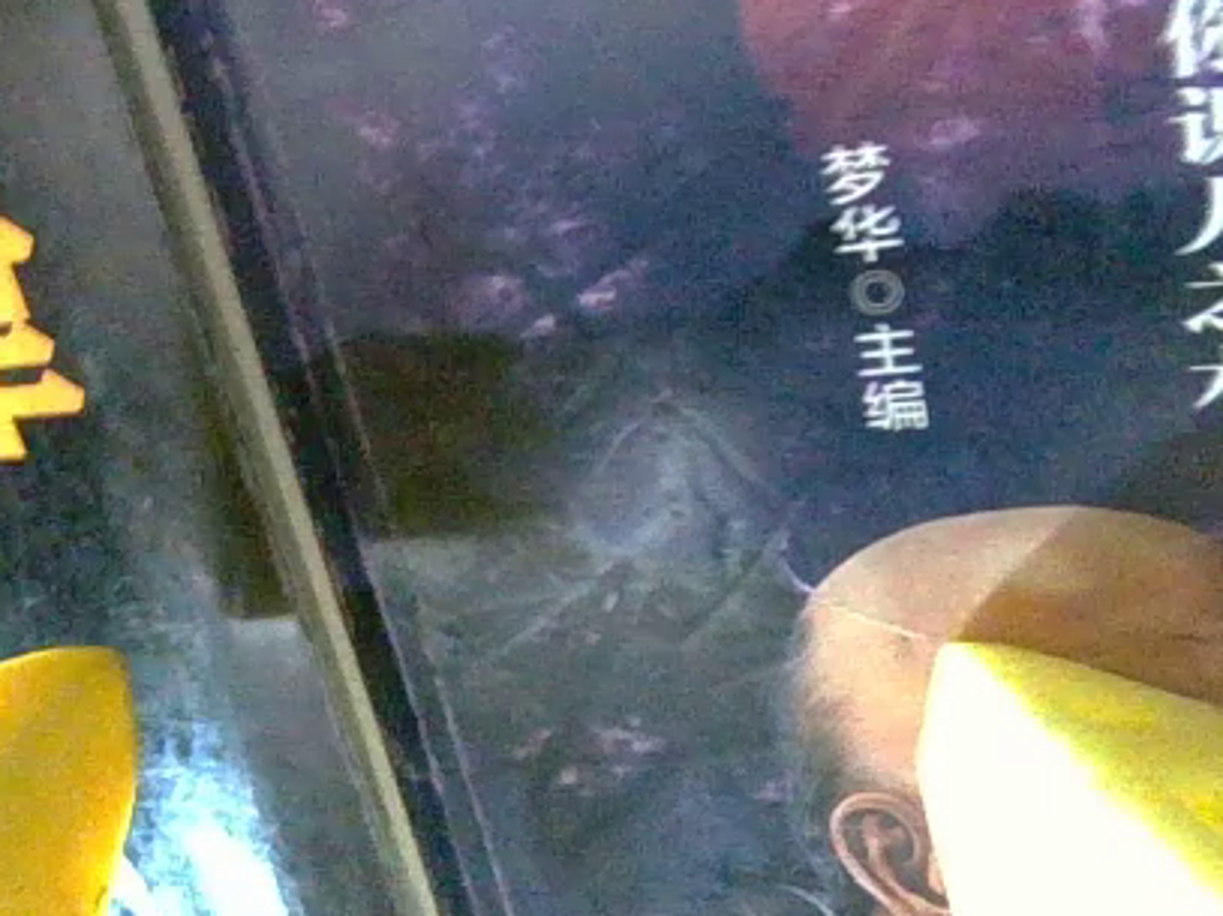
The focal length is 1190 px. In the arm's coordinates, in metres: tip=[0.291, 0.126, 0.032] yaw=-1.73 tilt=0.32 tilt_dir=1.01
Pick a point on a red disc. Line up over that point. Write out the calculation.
Red disc: pixel (908, 166)
Going straight down, the gripper lands at: (543, 672)
Gap right in the image ≈ 0.024 m
Gap up in the image ≈ 0.045 m
Image right, in the arm's axes = (cos(yaw), sin(yaw)) = (cos(-1.73), sin(-1.73)) = (-0.159, -0.987)
Image up, in the arm's axes = (-sin(yaw), cos(yaw)) = (0.987, -0.159)
Move = gap right × image right + gap up × image up = 0.024 × (-0.159, -0.987) + 0.045 × (0.987, -0.159) = (0.041, -0.031) m
New position = tip + move = (0.291, 0.126) + (0.041, -0.031) = (0.332, 0.095) m
Length of the move = √(0.041² + (-0.031)²) = 0.051 m
Lined up before moving (within 0.02 m)? 0.051 ≥ 0.02, so no
